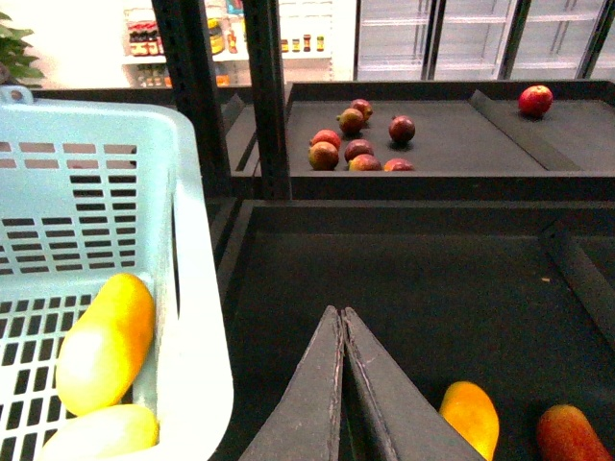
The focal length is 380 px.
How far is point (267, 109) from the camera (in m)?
0.722
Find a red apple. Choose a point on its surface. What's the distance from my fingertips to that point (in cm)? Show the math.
Where the fingertips would meet: at (337, 320), depth ≈ 10.0 cm
Red apple: at (535, 99), depth ≈ 118.2 cm
Forward = object depth - fingertip depth = 118.2 - 10.0 = 108.2 cm
Right of the fingertips ≈ 70.3 cm
Down from the fingertips ≈ -44.6 cm
Distance = sqrt(forward^2 + right^2 + down^2) = sqrt(108.2^2 + 70.3^2 + (-44.6)^2) = 136.5 cm
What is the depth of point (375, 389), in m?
0.070
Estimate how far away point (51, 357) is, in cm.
34.5
